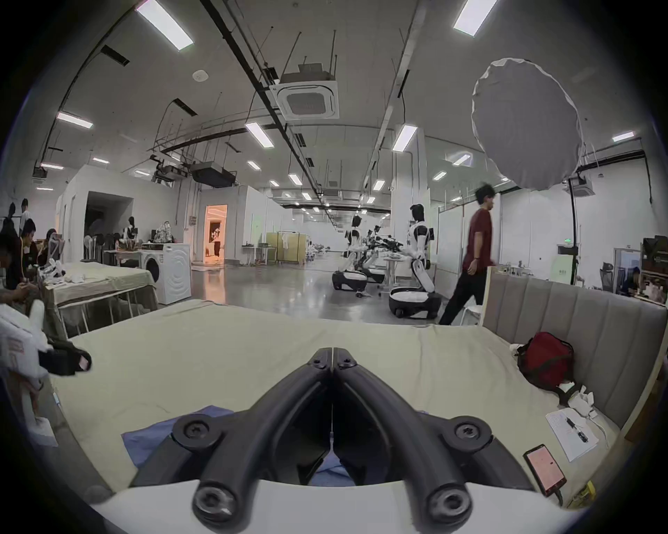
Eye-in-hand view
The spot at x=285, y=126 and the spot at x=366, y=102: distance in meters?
2.39

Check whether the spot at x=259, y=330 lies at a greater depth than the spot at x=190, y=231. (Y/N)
N

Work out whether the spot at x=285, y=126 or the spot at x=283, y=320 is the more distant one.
spot at x=285, y=126

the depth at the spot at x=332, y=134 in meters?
5.97

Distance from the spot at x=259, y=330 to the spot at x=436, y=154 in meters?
7.91

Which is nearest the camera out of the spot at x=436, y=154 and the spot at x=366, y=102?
spot at x=366, y=102

